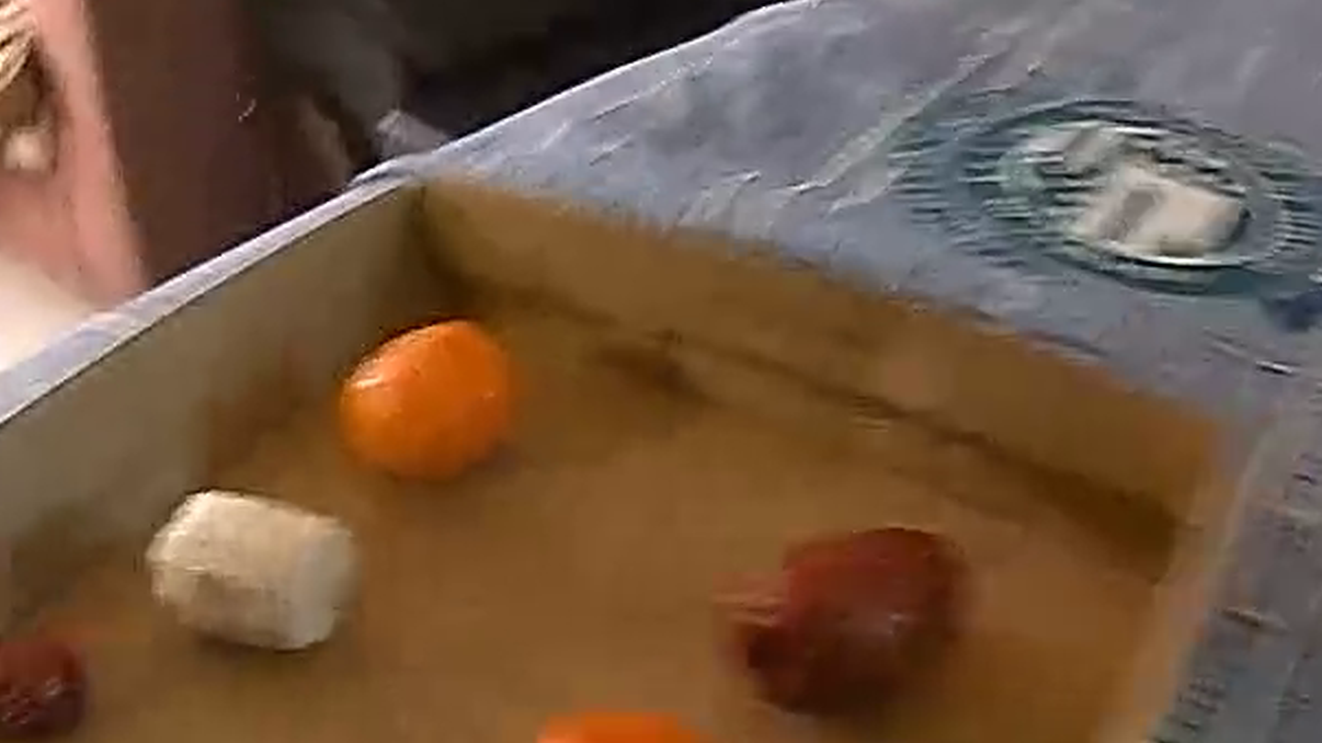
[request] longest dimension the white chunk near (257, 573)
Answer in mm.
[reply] 40
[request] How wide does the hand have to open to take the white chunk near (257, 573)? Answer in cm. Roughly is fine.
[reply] 3
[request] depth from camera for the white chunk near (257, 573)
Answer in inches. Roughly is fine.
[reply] 9
